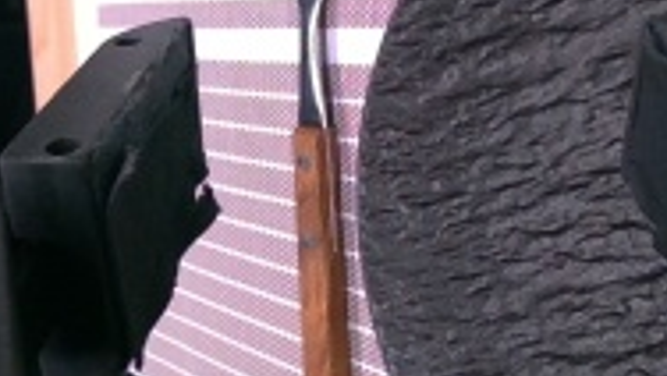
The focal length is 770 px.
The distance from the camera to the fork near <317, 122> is 10.0 inches.
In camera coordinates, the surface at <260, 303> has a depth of 12.0 inches.
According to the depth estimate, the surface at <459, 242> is 8.1 inches from the camera.
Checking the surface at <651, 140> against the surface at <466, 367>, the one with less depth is the surface at <651, 140>.
